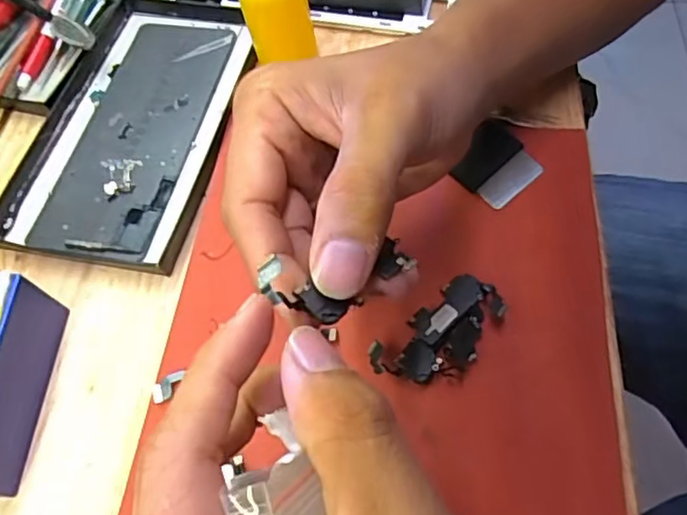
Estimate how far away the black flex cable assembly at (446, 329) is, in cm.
26.3
